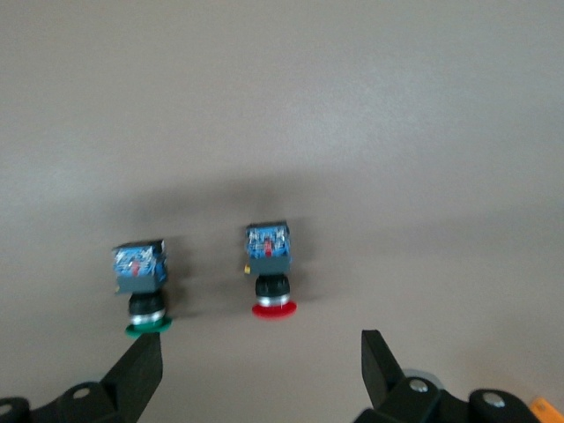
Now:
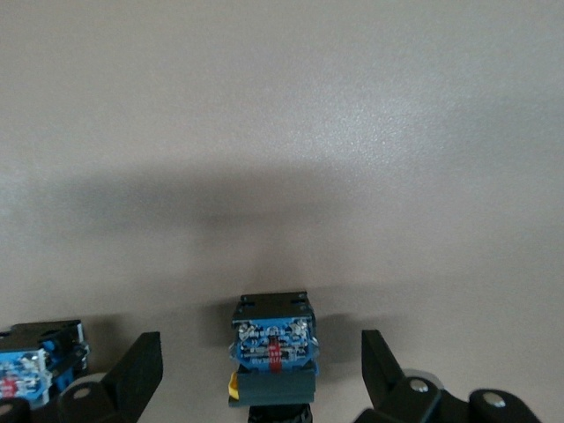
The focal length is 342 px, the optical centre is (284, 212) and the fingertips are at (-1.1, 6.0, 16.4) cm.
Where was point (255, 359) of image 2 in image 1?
[257, 251]
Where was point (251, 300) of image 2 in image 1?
[256, 223]
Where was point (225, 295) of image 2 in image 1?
[241, 223]
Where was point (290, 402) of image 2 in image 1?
[276, 273]
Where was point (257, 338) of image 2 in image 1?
[259, 239]
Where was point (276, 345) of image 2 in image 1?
[268, 242]
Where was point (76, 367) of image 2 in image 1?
[162, 264]
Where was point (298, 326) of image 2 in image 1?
[279, 231]
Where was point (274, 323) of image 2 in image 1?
[267, 230]
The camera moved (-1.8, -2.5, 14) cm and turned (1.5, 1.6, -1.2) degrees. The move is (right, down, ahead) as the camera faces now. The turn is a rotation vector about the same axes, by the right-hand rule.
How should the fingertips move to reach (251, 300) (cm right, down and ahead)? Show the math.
Same point in image 1: (256, 223)
Lens distortion: small
With the camera's turn undone = (256, 223) rotated by (-1.5, -1.6, 1.2) degrees = (246, 231)
Disparity in y = 231 - 300 = -69 px
Pixels from centre = 231 - 212 = 19 px
Depth = (focal length * move down - pixels from centre * move ahead) / disparity = (342 * (-2.5) - 19 * 14) / (-69) = (-855 - 266) / (-69) = -1121 / (-69) = 16.2 cm
Right of the camera = (x - centre x) * depth / focal length = (251 - 284) * 16.2 / 342 = -1.6 cm
Down from the camera = (y - centre y) * depth / focal length = (300 - 212) * 16.2 / 342 = 4.2 cm
Offset = (right, down, depth) - fingertips = (-1.6, 4.2, 16.2) - (-1.1, 6.0, 16.4) = (-0.5, -1.8, -0.2) cm
Is that point where the fingertips would close? no
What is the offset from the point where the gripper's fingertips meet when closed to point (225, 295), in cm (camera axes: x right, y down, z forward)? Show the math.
Same point in image 1: (241, 223)
Lens distortion: small
With the camera's turn undone = (241, 223) rotated by (-1.5, -1.6, 1.2) degrees = (231, 231)
Disparity in y = 231 - 295 = -64 px
Pixels from centre = 231 - 212 = 19 px
Depth = (focal length * move down - pixels from centre * move ahead) / disparity = (342 * (-2.5) - 19 * 14) / (-64) = (-855 - 266) / (-64) = -1121 / (-64) = 17.5 cm
Right of the camera = (x - centre x) * depth / focal length = (225 - 284) * 17.5 / 342 = -3.0 cm
Down from the camera = (y - centre y) * depth / focal length = (295 - 212) * 17.5 / 342 = 4.2 cm
Offset = (right, down, depth) - fingertips = (-3.0, 4.2, 17.5) - (-1.1, 6.0, 16.4) = (-1.9, -1.8, 1.1) cm
Is that point where the fingertips would close? maybe
